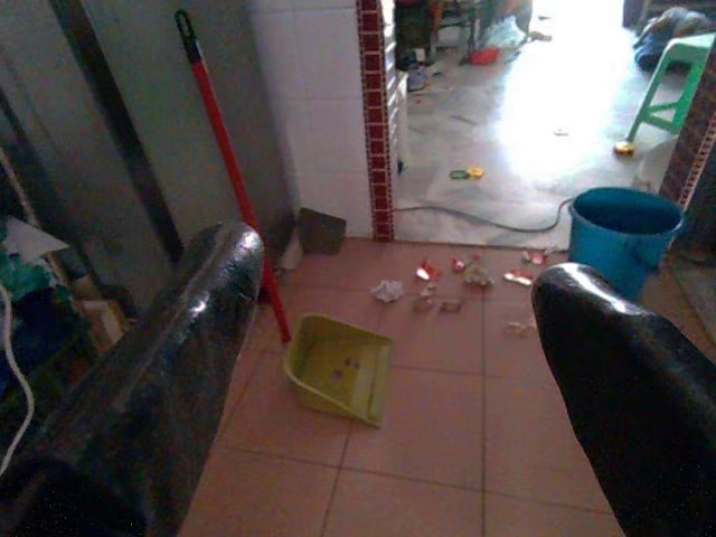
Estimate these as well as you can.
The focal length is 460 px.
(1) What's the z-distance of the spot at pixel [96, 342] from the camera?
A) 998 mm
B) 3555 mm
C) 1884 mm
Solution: A
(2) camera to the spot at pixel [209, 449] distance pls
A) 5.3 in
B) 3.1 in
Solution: B
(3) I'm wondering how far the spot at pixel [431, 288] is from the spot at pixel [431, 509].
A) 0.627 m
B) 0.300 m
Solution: A
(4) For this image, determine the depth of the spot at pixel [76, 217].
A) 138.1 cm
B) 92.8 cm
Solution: B
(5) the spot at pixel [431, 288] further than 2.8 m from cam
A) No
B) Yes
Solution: A
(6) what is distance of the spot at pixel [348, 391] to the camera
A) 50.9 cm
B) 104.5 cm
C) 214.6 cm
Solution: B
